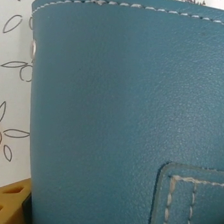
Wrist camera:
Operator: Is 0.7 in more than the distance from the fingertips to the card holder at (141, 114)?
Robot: No.
